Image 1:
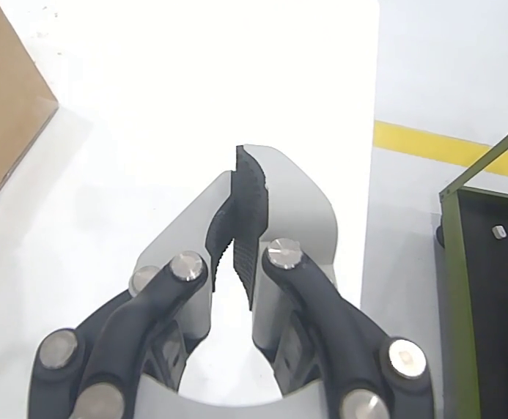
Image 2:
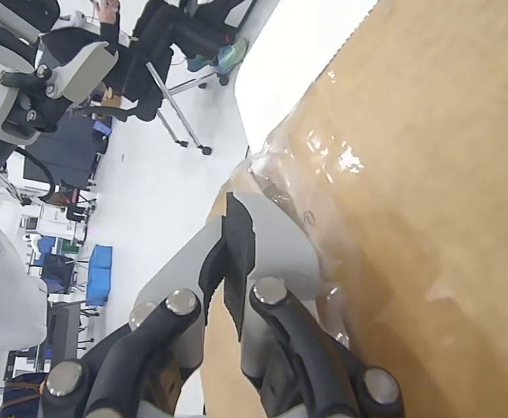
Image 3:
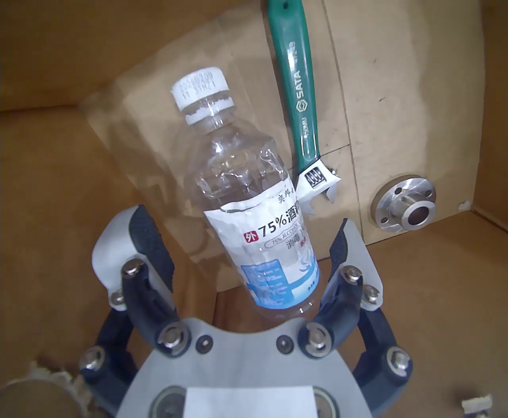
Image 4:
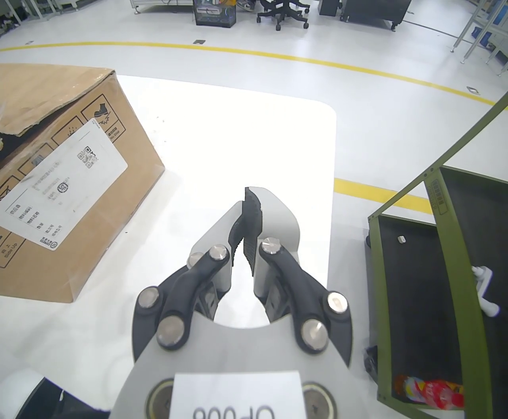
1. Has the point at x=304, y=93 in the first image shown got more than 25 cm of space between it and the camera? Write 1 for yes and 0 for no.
1
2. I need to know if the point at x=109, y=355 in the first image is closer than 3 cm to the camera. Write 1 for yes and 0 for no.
0
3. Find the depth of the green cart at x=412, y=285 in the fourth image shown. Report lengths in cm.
67.2 cm
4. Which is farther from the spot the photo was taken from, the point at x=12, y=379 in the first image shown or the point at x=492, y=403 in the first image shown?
The point at x=492, y=403 in the first image shown
